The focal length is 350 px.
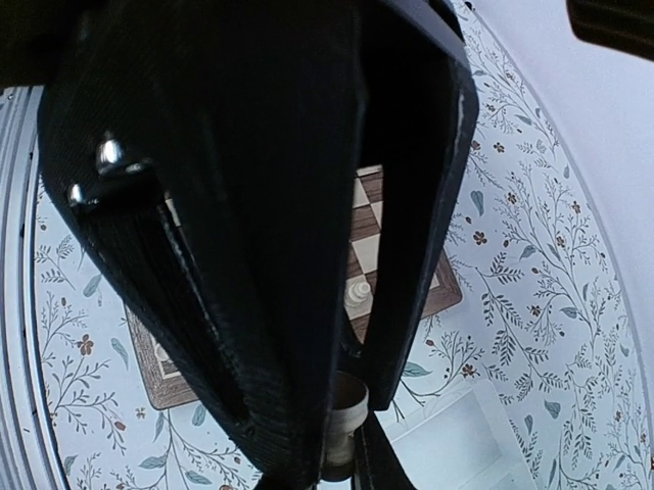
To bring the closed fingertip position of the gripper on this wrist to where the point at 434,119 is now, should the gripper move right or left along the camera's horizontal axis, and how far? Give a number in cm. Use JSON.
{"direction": "right", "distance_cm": 1.9}

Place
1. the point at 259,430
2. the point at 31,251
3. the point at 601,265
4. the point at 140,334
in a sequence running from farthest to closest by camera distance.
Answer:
the point at 601,265, the point at 31,251, the point at 140,334, the point at 259,430

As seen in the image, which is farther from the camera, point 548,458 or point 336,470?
point 548,458

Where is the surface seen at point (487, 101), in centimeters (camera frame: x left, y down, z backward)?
(-22.8, -20.1, -43.6)

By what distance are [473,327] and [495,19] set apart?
57.6 cm

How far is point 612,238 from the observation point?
409 mm

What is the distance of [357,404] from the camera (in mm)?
67

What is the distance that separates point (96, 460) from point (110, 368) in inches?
3.65

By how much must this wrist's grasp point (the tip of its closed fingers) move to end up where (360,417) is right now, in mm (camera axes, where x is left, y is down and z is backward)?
(-5, -15, 25)

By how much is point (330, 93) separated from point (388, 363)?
2.63 inches

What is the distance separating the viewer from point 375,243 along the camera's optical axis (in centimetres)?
30.7

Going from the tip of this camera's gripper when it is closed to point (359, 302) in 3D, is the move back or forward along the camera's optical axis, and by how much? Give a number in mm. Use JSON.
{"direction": "forward", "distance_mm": 193}

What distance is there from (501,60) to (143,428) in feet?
2.268

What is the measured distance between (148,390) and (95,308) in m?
0.097

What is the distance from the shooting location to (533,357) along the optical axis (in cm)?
32.2

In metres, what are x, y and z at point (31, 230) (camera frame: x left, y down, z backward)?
(0.316, -0.013, -0.277)

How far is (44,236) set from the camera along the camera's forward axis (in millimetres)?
279

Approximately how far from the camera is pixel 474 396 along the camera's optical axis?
0.968 ft

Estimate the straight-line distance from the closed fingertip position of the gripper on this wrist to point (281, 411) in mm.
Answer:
58

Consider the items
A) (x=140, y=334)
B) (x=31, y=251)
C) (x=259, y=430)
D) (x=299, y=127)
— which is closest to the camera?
(x=299, y=127)

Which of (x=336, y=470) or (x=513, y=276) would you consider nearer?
(x=336, y=470)

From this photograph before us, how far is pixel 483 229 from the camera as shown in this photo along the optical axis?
36.2 centimetres

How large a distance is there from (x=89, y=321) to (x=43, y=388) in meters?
0.088

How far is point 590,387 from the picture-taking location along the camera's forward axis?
1.051ft

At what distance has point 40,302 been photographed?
25.8 cm

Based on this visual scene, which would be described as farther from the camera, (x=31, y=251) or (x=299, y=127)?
(x=31, y=251)

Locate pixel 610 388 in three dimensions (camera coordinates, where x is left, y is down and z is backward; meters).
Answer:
(-0.369, 0.191, -0.324)
